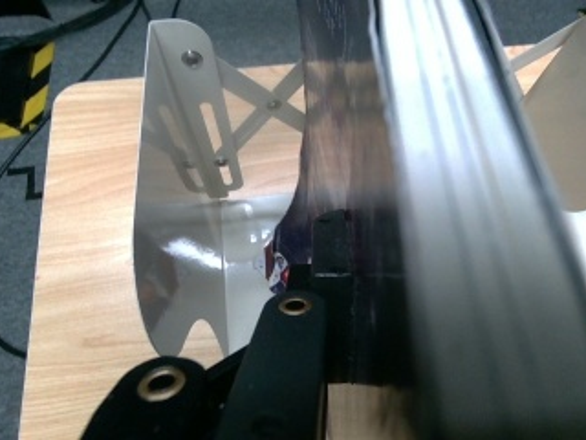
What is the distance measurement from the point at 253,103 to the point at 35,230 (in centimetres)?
96.1

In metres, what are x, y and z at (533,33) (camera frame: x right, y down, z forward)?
(0.794, -0.614, 1.250)

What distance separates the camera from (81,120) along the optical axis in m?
0.363

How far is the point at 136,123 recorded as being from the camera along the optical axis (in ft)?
1.184

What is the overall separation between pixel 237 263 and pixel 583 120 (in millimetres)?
248

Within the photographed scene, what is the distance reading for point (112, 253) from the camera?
1.033 ft

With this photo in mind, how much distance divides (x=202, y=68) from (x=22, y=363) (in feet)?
3.061

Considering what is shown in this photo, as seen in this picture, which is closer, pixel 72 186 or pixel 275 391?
pixel 275 391

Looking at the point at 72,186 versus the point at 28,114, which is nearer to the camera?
the point at 72,186

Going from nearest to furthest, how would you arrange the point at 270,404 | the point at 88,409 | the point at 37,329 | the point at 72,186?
the point at 270,404
the point at 88,409
the point at 37,329
the point at 72,186

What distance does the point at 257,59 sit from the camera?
1.207 m

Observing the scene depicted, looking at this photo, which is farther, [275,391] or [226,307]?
[226,307]

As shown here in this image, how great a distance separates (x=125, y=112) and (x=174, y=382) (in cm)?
34.7

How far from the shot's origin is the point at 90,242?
0.318 m

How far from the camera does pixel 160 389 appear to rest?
67 millimetres

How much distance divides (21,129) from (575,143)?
1253 millimetres

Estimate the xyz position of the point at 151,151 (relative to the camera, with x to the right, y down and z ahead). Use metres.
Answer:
(-0.057, -0.028, 0.165)

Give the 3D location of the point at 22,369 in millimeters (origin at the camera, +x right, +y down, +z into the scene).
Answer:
(-567, 315, 872)

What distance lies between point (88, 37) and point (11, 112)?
32.4 centimetres

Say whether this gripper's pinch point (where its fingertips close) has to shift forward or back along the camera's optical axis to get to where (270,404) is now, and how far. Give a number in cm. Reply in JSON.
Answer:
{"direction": "back", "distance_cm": 5.4}

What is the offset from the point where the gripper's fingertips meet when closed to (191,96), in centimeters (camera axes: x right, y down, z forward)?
(-7.2, -7.4, 10.5)

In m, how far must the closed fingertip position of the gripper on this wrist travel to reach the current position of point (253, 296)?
0.199

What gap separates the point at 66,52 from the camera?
1215 mm

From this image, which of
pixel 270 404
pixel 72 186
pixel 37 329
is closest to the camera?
pixel 270 404

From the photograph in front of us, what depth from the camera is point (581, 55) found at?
0.216 m

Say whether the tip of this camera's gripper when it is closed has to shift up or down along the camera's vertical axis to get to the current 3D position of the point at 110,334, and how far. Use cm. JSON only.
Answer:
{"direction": "down", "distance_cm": 7.4}

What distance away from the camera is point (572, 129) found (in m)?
0.229
